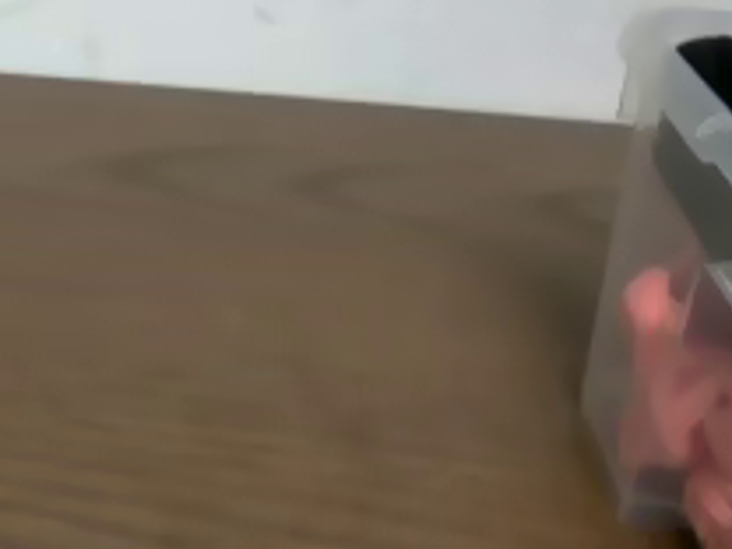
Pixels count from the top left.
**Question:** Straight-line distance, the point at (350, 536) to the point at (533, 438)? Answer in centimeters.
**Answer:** 8.5

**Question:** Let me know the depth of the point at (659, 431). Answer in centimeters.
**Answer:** 35.9

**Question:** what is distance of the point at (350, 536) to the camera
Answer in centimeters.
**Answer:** 34.4

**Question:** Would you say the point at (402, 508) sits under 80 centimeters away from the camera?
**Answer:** yes

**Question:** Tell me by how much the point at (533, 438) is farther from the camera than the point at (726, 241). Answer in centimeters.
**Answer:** 9.9

